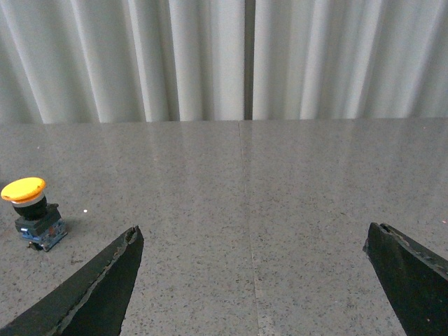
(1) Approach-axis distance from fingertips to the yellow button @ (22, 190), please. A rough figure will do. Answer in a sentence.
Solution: Along where the gripper points, the separation between its tips and the yellow button @ (22, 190) is 6 inches.
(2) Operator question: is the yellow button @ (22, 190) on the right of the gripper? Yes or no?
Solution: no
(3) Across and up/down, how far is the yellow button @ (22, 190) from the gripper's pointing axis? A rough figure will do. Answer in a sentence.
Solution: The alignment correction needed for the yellow button @ (22, 190) in the end effector's frame is 8 inches to the left and 3 inches down.
